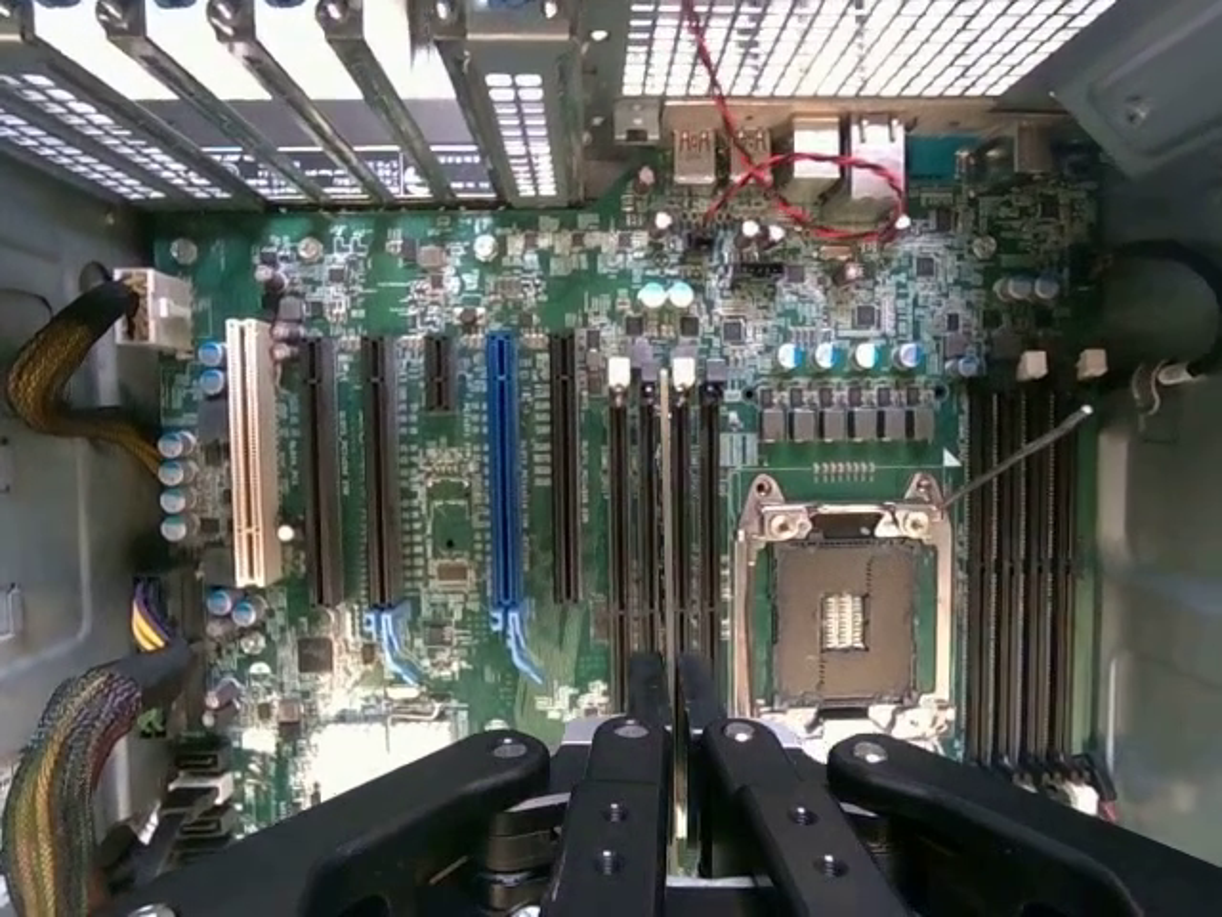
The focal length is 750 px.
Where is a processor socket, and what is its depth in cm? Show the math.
Pixel: (841, 616)
Edge pixels: (732, 594), (951, 594)
Apparent size = 951 - 732 = 219 px
Real size: about 7.8 cm
Depth = focal length * real size / apparent size = 750 * 7.8 / 219 = 26.7 cm
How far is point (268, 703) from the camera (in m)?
0.26
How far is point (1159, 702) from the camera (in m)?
0.24
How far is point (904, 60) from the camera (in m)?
0.20
